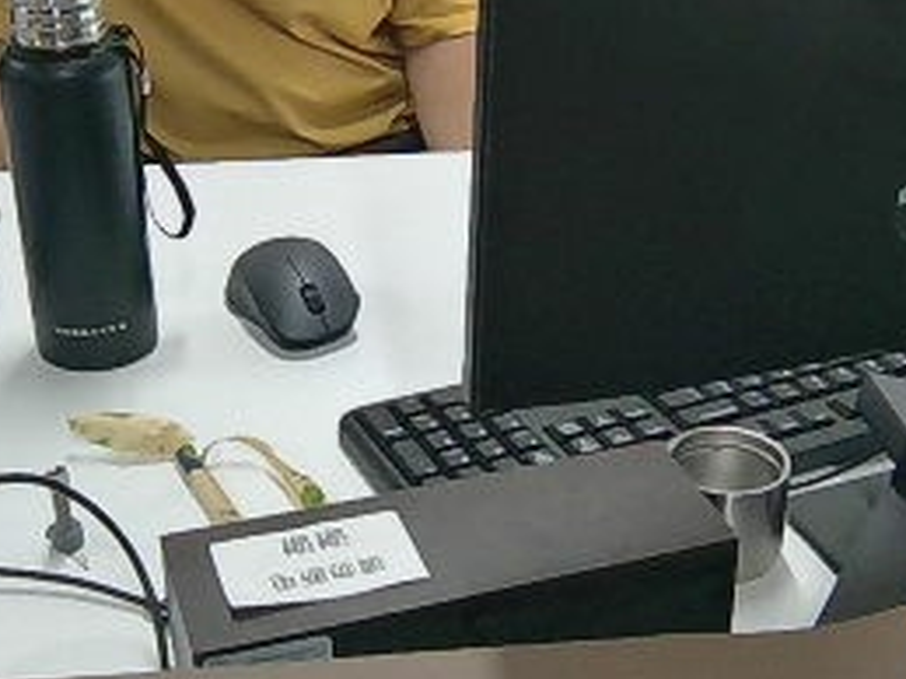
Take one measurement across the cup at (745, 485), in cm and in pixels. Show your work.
Physical size: about 6.4 cm
Opposite edges: (714, 427), (778, 548)
Apparent size = sqrt((778 - 714)^2 + (548 - 427)^2) = 137 px
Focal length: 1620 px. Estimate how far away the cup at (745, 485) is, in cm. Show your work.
Distance = focal length * physical size / apparent size = 1620 * 6.4 / 137 = 75.7 cm
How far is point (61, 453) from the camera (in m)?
0.848
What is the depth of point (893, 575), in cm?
68.8
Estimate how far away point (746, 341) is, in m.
0.644
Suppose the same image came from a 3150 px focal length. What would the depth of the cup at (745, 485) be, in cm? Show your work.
Distance = focal length * physical size / apparent size = 3150 * 6.4 / 137 = 147.2 cm
